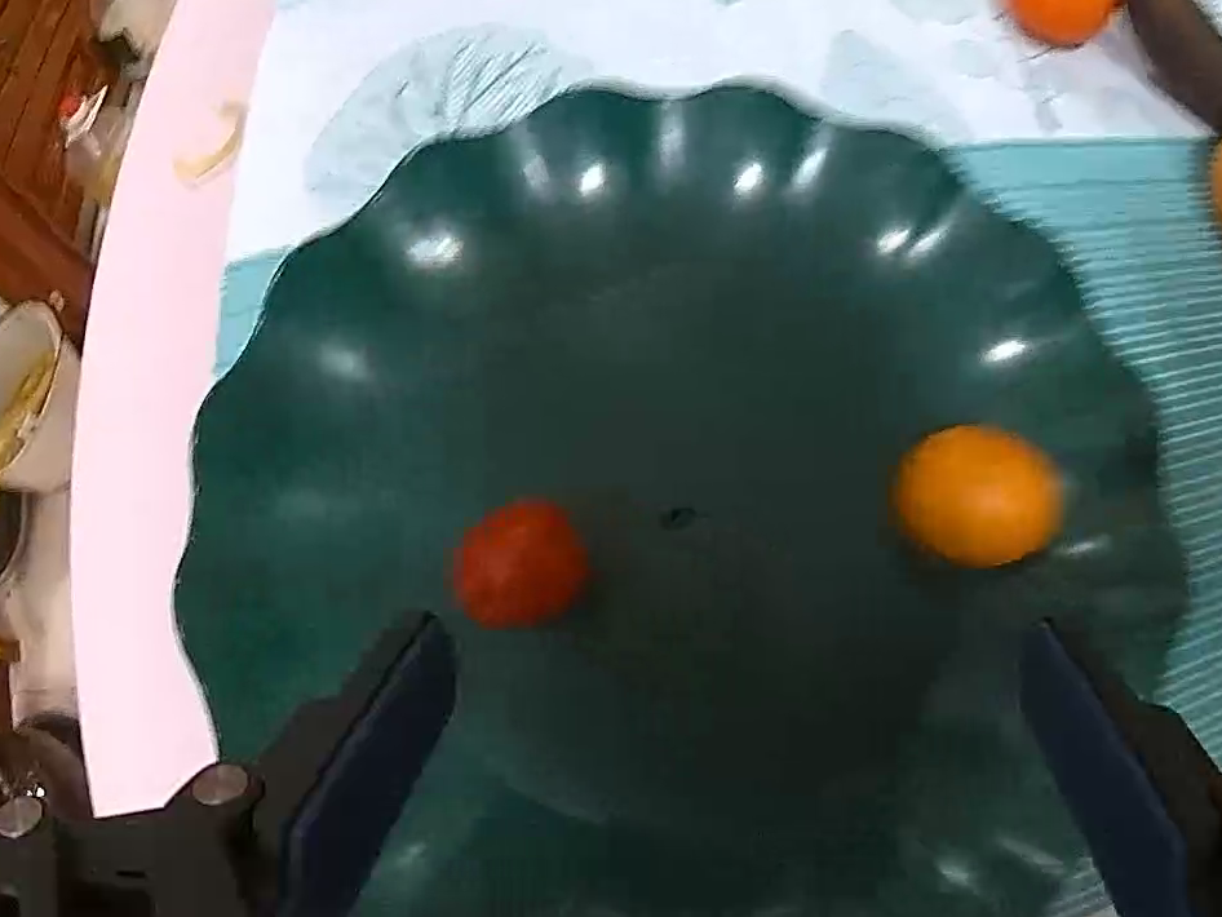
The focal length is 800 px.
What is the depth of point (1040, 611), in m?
0.18
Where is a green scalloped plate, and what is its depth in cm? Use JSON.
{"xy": [682, 260], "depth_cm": 20.8}
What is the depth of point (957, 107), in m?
0.24
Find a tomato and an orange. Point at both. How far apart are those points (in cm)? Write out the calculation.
Tomato: at (521, 563), depth ~ 15.6 cm
Orange: at (975, 495), depth ~ 16.7 cm
Offset across the image ~ 9.7 cm
Depth offset = 16.7 - 15.6 = 1.1 cm
Straight-line distance = sqrt(offset across the image**2 + depth offset**2) = sqrt(9.7**2 + 1.1**2) = 9.8 cm
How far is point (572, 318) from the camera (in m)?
0.20
